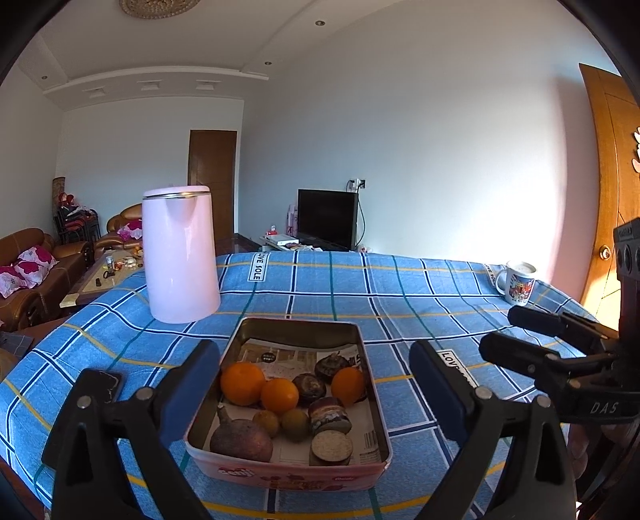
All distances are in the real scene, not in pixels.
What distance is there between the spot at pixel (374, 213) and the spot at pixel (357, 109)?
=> 92.9 cm.
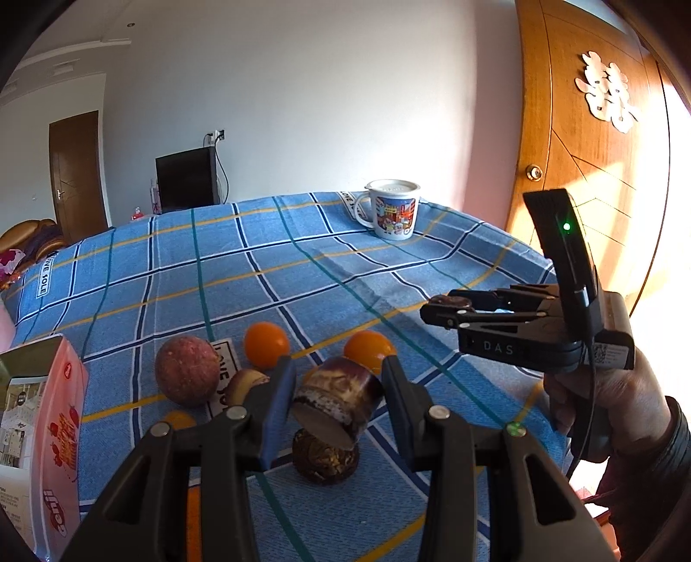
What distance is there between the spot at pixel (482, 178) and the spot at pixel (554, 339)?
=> 105.7 cm.
